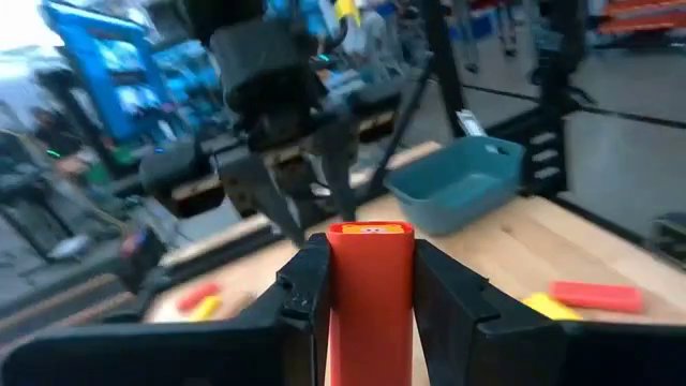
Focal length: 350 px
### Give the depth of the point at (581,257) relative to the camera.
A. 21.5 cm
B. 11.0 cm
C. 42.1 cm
C

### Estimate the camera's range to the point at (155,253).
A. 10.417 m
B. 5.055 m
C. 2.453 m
C

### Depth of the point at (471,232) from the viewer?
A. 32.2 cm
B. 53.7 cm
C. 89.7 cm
B

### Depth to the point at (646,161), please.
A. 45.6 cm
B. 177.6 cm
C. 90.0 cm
B

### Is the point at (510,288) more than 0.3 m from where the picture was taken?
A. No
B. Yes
B

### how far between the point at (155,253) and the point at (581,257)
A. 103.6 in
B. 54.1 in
A

